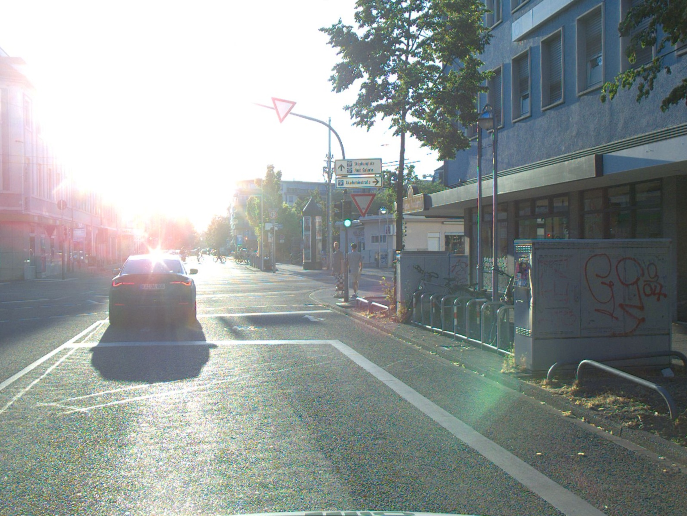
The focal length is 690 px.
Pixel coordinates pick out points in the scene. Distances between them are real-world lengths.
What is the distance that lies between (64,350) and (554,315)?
7.56 meters

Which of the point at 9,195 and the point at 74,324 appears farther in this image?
the point at 9,195

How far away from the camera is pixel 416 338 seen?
12.4 m

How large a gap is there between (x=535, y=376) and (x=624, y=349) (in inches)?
53.1

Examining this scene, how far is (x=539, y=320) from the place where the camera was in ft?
29.2

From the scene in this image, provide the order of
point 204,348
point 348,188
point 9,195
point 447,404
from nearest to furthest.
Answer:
point 447,404 < point 204,348 < point 348,188 < point 9,195

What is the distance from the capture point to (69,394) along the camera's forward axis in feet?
24.8

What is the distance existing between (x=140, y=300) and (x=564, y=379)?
28.7 feet

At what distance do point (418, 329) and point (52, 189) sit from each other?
41.2 m

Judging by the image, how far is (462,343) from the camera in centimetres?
1149

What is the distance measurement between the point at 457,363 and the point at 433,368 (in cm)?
66

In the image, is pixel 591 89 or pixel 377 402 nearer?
pixel 377 402

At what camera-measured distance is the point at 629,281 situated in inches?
361

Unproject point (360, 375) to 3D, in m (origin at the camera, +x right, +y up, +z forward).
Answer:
(0.21, -1.43, 8.93)

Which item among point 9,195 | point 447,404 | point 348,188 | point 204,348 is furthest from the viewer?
point 9,195

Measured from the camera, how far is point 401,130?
15837mm

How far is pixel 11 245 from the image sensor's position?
39721mm

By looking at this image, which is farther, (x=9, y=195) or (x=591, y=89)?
(x=9, y=195)

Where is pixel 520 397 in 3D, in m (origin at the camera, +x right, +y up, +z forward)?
(1.95, -1.47, 7.74)

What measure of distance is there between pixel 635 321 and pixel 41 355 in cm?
865

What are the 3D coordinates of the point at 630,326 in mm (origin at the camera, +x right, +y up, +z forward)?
(3741, -847, 9174)

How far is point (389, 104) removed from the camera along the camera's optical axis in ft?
52.5

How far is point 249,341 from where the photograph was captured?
12333 mm
